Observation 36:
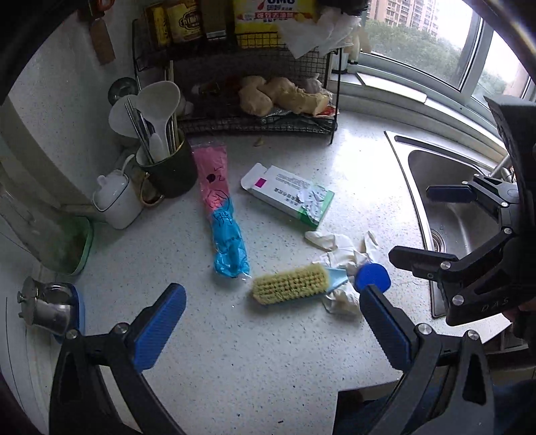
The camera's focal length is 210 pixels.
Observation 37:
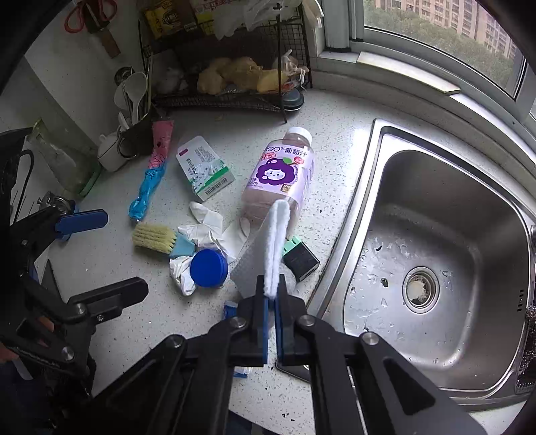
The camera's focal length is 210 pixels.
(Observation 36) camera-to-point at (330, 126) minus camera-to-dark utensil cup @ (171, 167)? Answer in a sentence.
The point at (330, 126) is 3.2 inches farther back.
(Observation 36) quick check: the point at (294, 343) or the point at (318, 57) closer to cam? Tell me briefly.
Closer: the point at (294, 343)
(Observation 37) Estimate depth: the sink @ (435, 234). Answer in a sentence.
It's 15.0 inches away.
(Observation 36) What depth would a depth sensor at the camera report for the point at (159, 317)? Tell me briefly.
Somewhere near 3.0 inches.
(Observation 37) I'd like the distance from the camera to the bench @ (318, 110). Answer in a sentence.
It's roughly 13.1 inches from the lens.
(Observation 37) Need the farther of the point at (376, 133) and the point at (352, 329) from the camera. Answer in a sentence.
It would be the point at (352, 329).
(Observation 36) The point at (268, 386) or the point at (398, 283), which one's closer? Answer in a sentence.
The point at (268, 386) is nearer.
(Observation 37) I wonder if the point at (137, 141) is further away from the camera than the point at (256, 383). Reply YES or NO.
YES
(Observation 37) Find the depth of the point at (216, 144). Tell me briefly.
Maybe 13.6 inches.
